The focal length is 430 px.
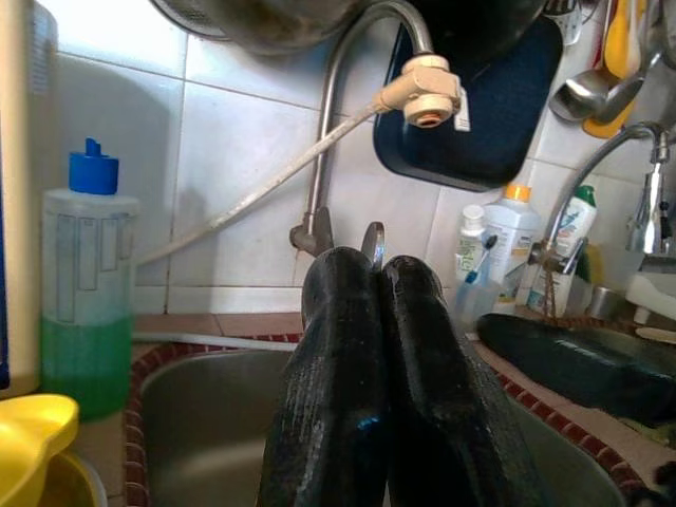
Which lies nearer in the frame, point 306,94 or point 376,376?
point 376,376

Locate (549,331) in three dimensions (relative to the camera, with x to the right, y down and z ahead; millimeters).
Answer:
(86, 32, 173)

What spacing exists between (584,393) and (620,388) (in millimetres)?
14

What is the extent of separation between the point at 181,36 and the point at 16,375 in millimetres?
351

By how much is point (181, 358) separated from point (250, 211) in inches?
7.49

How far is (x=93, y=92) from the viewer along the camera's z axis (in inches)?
16.47

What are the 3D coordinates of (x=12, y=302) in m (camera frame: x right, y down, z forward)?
(-0.218, 0.032, 0.280)

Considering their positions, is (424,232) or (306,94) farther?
(424,232)

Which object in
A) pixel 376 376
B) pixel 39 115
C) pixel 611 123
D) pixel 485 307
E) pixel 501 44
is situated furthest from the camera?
pixel 611 123

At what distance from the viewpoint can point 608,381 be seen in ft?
0.53

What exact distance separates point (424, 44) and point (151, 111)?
287mm

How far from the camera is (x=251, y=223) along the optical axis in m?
0.53

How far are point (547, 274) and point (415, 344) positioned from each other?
790 mm

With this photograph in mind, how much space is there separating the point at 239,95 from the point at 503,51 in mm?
303

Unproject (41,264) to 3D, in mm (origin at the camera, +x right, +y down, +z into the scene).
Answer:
(-201, 7, 282)

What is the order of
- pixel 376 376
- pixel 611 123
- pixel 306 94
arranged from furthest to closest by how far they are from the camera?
pixel 611 123, pixel 306 94, pixel 376 376

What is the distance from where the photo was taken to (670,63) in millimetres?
703

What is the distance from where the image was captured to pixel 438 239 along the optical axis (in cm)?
68.1

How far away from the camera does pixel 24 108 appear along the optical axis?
25.7 centimetres

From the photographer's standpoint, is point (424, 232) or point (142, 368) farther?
point (424, 232)

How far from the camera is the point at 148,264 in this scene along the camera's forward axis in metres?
0.48

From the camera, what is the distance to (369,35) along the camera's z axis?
1.706 ft

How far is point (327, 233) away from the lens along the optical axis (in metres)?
0.51
